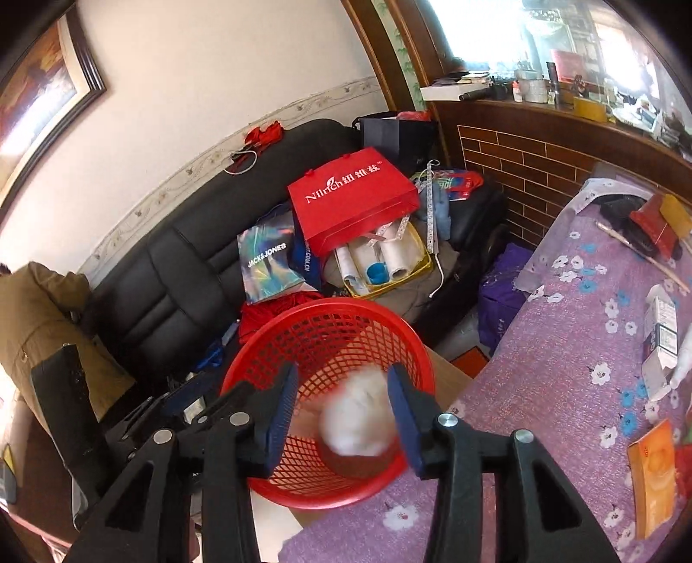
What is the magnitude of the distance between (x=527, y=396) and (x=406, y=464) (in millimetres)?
115

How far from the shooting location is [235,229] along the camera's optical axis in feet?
2.997

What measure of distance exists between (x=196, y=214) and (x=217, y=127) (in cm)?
44.2

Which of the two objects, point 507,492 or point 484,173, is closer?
point 507,492

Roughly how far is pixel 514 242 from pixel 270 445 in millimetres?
1147

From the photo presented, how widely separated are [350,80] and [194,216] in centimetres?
105.5

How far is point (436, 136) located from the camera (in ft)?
3.016

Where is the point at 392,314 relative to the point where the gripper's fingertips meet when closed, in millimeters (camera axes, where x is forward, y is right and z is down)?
(113, 46, -23)

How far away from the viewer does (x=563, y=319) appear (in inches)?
7.61

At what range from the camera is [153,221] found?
92.7 centimetres

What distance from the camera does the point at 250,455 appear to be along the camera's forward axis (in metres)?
0.063

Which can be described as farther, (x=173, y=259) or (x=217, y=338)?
(x=217, y=338)

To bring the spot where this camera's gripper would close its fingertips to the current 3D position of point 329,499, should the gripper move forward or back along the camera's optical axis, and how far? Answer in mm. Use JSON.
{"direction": "forward", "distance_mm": 21}

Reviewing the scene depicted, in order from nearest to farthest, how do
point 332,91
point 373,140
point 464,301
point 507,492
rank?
1. point 507,492
2. point 464,301
3. point 373,140
4. point 332,91

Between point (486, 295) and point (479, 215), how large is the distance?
268 mm

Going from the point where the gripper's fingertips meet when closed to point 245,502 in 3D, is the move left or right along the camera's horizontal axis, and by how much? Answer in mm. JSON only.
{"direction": "left", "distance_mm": 24}

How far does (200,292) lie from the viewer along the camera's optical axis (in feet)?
2.944

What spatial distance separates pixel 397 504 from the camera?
0.505 feet

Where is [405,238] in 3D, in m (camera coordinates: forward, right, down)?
(0.711, 0.177, -0.168)

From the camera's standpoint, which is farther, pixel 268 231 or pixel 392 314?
pixel 268 231

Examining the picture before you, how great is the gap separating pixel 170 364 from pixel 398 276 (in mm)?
934

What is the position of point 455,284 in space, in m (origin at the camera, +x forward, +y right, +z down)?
(0.715, 0.327, -0.042)

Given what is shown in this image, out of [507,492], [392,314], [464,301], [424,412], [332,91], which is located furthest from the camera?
[332,91]

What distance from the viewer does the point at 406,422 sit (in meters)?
0.082

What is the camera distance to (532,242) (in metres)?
0.820

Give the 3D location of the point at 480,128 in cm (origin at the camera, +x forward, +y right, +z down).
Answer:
(71.2, 49.9, -61.5)

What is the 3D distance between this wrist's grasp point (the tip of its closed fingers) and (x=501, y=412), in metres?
0.145
